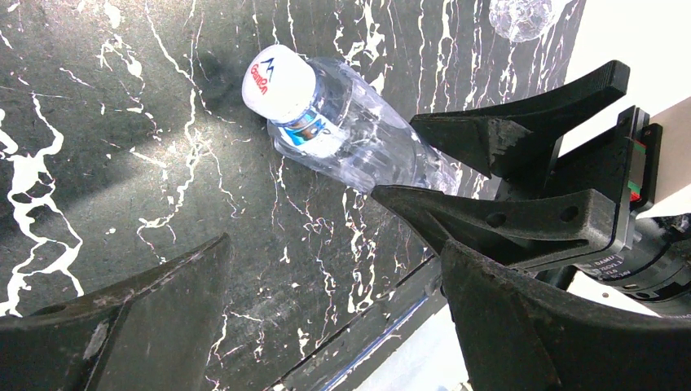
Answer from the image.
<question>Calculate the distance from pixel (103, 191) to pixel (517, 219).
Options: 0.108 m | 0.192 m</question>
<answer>0.192 m</answer>
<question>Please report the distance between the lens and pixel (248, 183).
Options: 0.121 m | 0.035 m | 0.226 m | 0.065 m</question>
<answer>0.226 m</answer>
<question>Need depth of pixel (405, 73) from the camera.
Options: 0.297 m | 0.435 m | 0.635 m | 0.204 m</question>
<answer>0.297 m</answer>
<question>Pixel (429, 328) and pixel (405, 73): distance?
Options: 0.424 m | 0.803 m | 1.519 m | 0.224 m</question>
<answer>0.424 m</answer>
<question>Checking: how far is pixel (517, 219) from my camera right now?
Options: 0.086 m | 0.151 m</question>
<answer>0.151 m</answer>
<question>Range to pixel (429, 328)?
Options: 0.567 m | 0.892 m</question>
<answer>0.567 m</answer>
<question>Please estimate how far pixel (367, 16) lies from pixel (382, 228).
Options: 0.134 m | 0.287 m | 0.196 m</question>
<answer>0.196 m</answer>
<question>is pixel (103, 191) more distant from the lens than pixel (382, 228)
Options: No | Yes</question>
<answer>No</answer>
